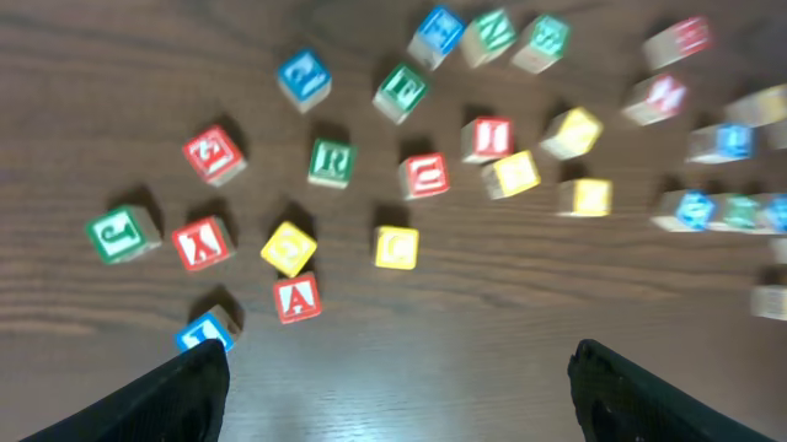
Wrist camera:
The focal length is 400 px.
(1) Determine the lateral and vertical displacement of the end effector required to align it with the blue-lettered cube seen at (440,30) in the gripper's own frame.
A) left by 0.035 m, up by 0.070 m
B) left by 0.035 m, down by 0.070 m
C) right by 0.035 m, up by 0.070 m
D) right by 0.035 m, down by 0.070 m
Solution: C
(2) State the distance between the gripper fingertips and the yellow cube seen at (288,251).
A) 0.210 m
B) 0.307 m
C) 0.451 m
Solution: A
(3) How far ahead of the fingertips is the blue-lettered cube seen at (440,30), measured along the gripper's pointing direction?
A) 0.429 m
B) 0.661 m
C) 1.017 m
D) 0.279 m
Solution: D
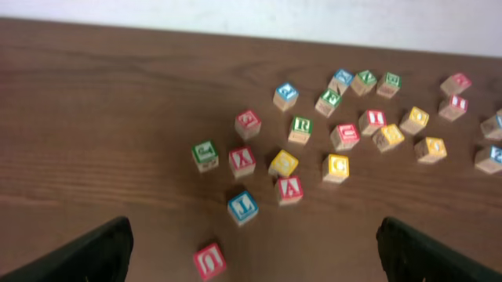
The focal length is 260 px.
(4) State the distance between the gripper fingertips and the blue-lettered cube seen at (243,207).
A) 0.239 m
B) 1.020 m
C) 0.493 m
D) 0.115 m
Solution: A
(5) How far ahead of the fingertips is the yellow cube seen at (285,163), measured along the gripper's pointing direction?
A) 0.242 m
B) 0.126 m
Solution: A
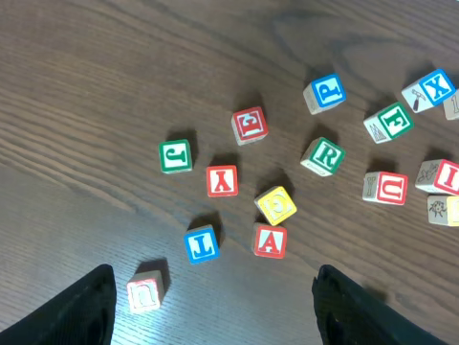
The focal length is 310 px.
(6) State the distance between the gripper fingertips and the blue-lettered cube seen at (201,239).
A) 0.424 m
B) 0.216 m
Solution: B
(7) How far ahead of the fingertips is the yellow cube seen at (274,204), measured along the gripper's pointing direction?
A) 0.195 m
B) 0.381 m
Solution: A
